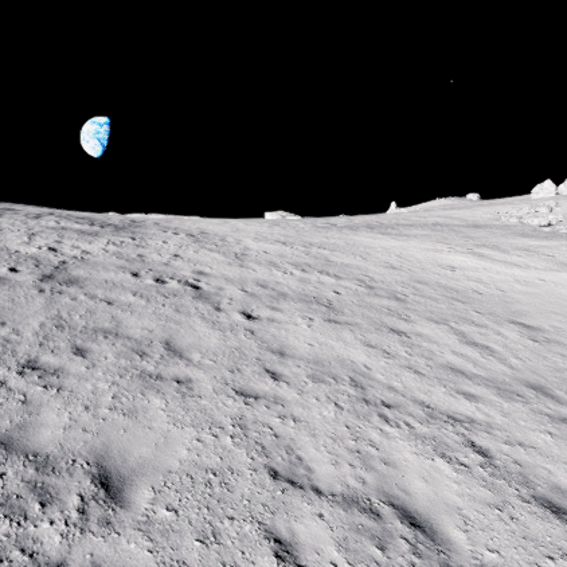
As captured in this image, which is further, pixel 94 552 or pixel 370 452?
pixel 370 452

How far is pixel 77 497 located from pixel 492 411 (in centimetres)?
769

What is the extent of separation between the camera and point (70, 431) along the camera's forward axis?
6.25 meters

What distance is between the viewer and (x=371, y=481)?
628 centimetres

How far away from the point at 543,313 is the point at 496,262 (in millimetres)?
6734

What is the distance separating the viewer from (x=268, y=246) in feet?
75.6

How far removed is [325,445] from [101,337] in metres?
5.65

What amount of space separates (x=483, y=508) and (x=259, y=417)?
3.67 meters

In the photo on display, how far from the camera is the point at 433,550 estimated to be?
17.3 ft

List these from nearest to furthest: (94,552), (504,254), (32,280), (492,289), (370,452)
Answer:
(94,552) < (370,452) < (32,280) < (492,289) < (504,254)

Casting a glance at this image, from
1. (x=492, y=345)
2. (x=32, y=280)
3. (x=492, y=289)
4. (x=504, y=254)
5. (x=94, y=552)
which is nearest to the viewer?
(x=94, y=552)

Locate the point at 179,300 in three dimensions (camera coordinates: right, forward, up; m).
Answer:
(-3.12, 12.73, -0.55)

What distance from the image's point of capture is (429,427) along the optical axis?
7.86 meters

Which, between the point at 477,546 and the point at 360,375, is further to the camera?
the point at 360,375

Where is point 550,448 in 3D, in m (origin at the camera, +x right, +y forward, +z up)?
(4.82, 7.75, -3.01)

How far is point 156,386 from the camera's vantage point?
786 centimetres

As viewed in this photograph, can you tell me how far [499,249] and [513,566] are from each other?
20.9 meters

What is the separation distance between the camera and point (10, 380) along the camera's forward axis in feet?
23.8

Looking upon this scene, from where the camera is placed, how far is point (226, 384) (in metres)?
8.31

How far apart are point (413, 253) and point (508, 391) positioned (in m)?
13.8

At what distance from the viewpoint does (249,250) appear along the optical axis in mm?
21547

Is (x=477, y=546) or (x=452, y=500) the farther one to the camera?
(x=452, y=500)

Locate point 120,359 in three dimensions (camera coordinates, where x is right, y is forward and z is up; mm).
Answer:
(-3369, 8670, -1592)
